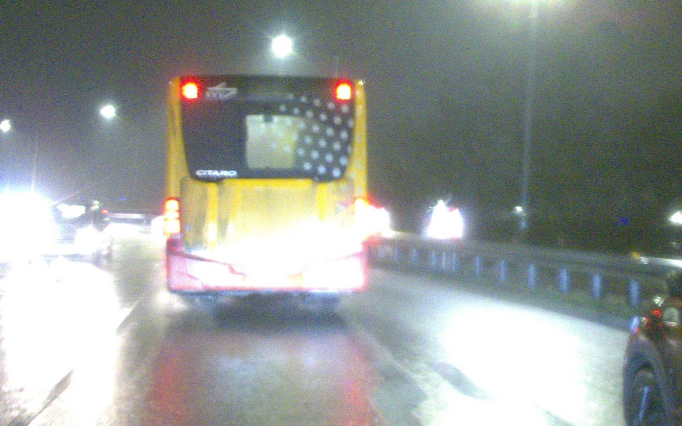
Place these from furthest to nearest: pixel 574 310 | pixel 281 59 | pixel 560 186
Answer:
pixel 560 186
pixel 574 310
pixel 281 59

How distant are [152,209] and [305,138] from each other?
2.00 m

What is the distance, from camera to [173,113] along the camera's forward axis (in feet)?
49.1

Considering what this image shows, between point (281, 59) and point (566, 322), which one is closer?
point (281, 59)

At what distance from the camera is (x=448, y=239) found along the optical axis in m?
25.5

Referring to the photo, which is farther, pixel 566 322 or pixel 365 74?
pixel 566 322

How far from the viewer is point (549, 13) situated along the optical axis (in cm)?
3077

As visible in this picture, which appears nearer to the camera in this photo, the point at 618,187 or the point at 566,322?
the point at 566,322

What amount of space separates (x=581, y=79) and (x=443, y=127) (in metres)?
7.84

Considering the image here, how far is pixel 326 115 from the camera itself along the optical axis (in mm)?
15074

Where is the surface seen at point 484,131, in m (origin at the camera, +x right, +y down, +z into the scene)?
(6.27, -3.53, 55.01)

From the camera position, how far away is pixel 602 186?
41.7 meters

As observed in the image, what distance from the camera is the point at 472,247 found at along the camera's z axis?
25.4 m

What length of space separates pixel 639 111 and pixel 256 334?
4356 centimetres

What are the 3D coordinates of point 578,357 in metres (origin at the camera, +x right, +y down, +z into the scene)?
(2.39, 1.45, 12.67)

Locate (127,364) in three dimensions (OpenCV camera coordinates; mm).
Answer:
(-1931, 1355, 11333)

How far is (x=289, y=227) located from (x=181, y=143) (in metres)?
1.62

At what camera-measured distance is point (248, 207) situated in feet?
49.0

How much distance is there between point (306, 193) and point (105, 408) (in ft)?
20.6

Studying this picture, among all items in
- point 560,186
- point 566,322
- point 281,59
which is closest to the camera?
point 281,59

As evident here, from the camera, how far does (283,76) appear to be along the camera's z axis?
591 inches

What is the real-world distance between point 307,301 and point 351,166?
1.68m

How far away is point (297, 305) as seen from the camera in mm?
14984
